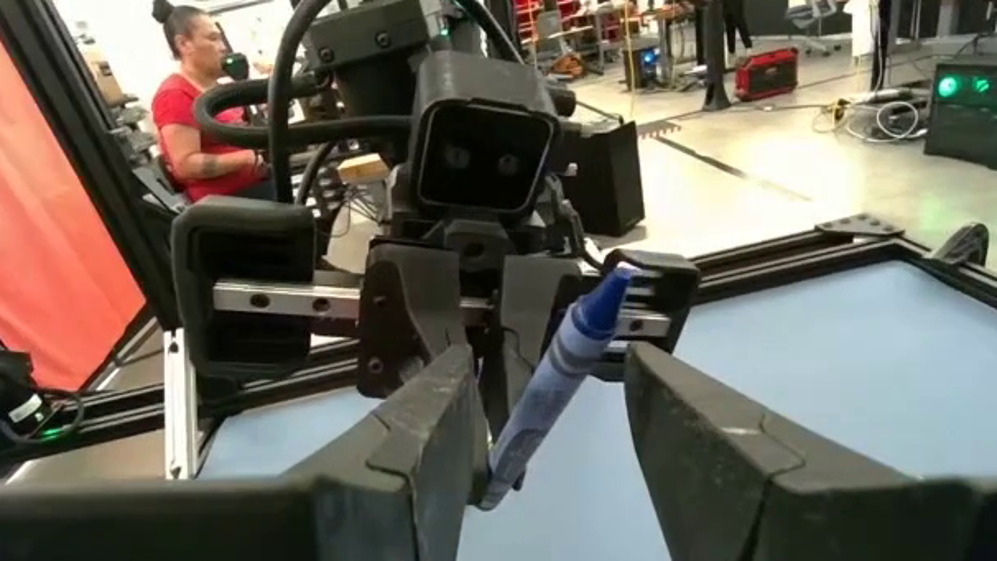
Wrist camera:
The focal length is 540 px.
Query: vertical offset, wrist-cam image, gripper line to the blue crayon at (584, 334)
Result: up by 0.016 meters
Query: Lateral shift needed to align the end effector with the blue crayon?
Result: right by 0.005 meters
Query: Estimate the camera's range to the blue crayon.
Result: 0.092 meters
